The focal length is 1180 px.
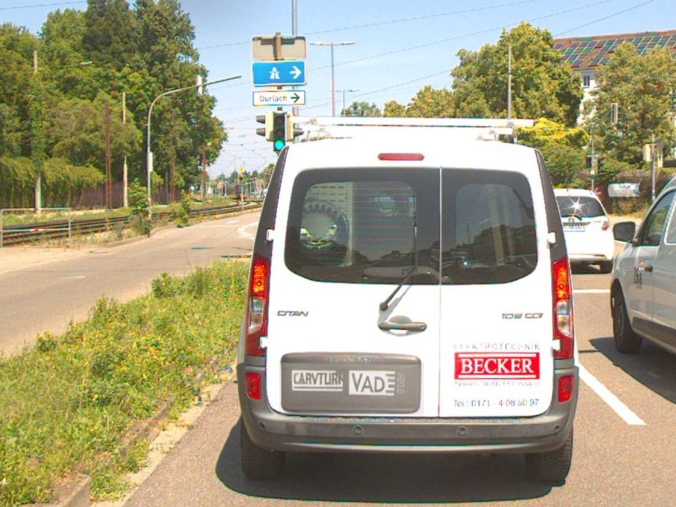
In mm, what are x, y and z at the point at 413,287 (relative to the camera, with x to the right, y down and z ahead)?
(360, 152, 5578)

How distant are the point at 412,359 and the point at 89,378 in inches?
137

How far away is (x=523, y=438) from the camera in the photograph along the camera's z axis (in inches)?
220

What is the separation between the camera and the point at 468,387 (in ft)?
18.4

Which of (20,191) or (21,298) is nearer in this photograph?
(21,298)

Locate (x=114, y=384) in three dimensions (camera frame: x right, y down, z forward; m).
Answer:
(-1.36, 0.76, 7.30)

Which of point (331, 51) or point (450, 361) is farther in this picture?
point (331, 51)

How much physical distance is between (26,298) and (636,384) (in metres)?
10.9

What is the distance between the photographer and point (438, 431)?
562 centimetres

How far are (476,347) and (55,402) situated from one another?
2568 mm

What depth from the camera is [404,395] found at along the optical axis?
222 inches

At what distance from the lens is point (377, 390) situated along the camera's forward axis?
5719mm

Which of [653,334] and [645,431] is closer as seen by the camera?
[645,431]

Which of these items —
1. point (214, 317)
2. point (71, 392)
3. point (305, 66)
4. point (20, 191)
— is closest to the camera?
point (71, 392)

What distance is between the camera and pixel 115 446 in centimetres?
652

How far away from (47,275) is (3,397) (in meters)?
15.7

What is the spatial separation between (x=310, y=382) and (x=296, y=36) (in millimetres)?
23383

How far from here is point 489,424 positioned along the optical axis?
561 cm

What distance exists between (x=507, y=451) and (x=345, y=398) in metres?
0.81

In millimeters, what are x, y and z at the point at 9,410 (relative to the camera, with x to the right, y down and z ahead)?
(-1986, 900, 7314)

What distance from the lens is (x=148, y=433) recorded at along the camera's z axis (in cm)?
718

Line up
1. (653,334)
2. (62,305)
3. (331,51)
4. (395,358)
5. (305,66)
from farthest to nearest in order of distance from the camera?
(331,51) → (305,66) → (62,305) → (653,334) → (395,358)

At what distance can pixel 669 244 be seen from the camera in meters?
9.72
